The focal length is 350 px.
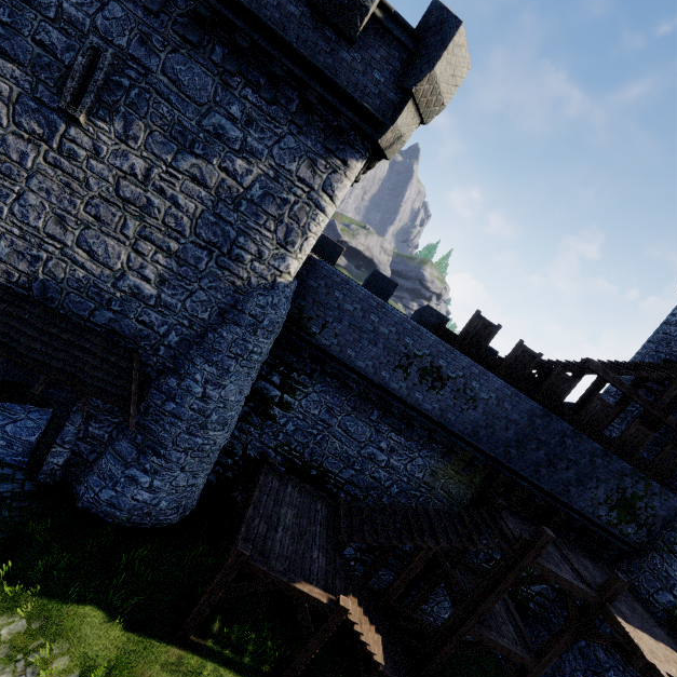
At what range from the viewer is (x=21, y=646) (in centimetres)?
746

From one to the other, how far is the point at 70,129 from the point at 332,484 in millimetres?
13980

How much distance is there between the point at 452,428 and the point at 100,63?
14.9 m

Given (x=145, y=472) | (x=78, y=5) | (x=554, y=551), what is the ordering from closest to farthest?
(x=78, y=5), (x=145, y=472), (x=554, y=551)

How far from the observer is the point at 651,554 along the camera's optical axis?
545 inches

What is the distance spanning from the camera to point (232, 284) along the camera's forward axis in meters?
10.2

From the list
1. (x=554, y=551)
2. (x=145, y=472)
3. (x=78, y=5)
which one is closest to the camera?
(x=78, y=5)

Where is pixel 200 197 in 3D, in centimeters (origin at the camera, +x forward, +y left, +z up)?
(939, 377, 384)

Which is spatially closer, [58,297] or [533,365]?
[58,297]

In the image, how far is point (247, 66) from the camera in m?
8.70

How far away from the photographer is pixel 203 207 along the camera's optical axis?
948 centimetres

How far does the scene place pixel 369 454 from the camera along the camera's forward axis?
13812 millimetres

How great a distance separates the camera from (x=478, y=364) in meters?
13.6

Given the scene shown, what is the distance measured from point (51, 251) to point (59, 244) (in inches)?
11.7

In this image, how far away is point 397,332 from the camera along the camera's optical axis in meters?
12.3

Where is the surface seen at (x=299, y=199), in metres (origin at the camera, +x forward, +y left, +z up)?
(9.78, 1.10, 3.93)

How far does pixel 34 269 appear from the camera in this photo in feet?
30.5

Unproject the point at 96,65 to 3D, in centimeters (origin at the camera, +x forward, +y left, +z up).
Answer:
(820, 576, 649)

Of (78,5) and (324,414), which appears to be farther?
(324,414)

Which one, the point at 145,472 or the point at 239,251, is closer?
the point at 239,251

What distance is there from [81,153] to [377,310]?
9351 mm

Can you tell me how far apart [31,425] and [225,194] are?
10.9 metres

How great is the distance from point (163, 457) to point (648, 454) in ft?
68.1
